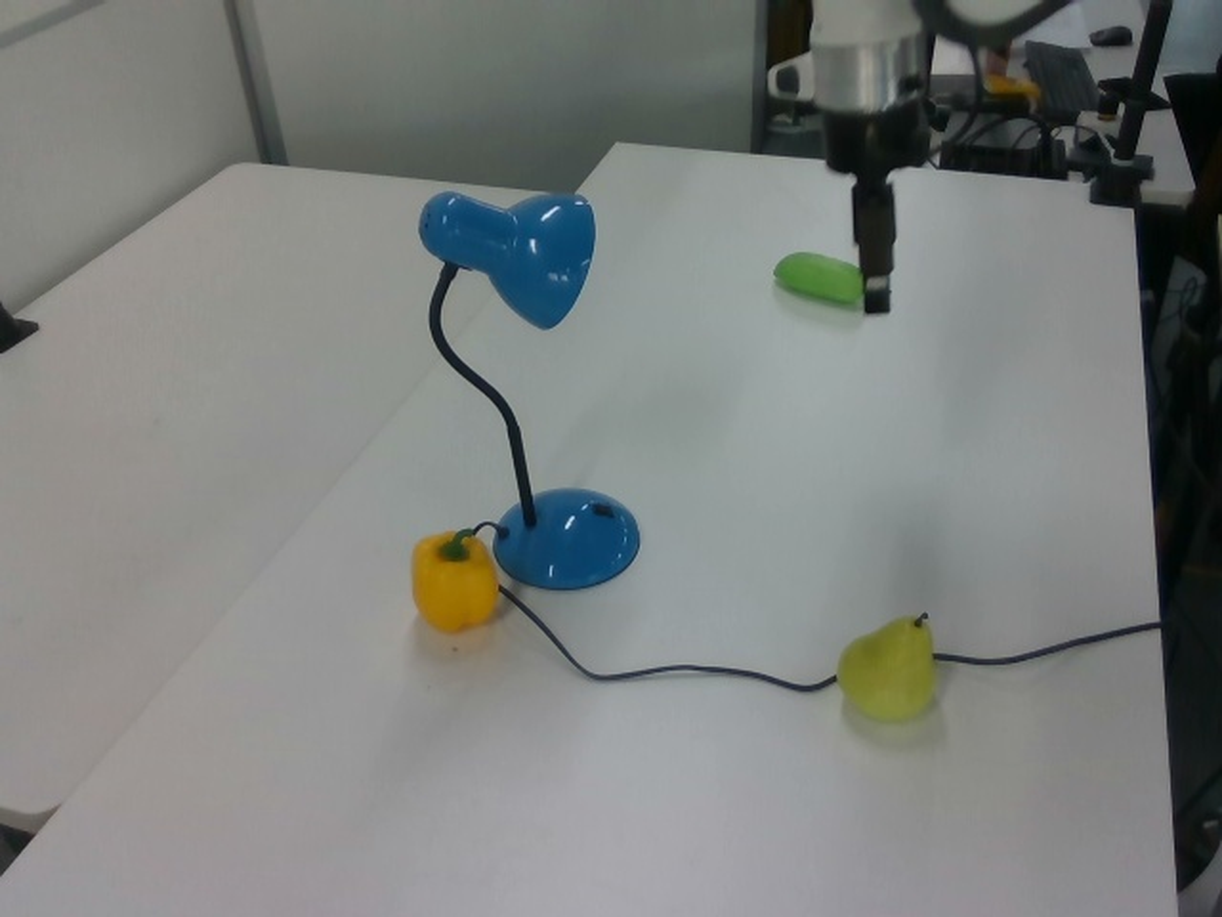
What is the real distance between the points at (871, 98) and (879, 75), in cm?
1.7
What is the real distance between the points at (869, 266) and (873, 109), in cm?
12.0
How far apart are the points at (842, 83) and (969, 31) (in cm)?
12.8
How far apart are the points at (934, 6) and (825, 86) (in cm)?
13.6
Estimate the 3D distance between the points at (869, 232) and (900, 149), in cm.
6.8
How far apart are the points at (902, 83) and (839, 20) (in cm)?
6.8
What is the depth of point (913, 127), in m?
0.921
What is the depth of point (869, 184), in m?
0.927
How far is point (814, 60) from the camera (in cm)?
90.8
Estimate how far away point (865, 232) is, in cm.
91.4
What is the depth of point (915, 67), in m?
0.888
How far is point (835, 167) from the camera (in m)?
0.938
